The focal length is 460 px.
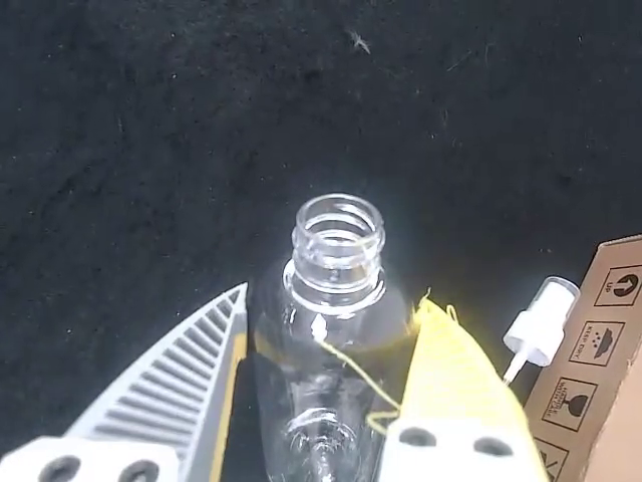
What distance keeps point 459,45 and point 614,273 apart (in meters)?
0.144

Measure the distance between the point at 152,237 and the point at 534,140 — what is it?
0.205 m

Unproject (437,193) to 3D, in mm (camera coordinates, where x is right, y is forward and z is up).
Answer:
(66, 236, 21)

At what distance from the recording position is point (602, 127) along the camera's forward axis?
25.9 cm

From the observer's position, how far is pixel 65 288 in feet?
0.657

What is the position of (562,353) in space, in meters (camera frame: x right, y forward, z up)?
(0.125, 0.227, -0.059)

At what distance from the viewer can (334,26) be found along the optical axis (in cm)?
24.1

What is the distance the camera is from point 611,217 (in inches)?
9.84

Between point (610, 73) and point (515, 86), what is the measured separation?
64 mm

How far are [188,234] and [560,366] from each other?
190mm

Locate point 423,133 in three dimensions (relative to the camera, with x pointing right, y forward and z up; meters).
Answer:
(0.060, 0.240, 0.053)

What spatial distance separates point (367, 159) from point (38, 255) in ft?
0.521

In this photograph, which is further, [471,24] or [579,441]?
[471,24]

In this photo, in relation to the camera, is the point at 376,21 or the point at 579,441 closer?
the point at 579,441

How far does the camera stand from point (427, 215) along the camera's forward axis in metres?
0.233

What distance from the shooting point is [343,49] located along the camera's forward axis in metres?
0.240

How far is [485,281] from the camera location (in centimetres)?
23.2

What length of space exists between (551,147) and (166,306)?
0.217 meters

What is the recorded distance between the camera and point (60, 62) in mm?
216

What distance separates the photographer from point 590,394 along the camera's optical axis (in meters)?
0.198
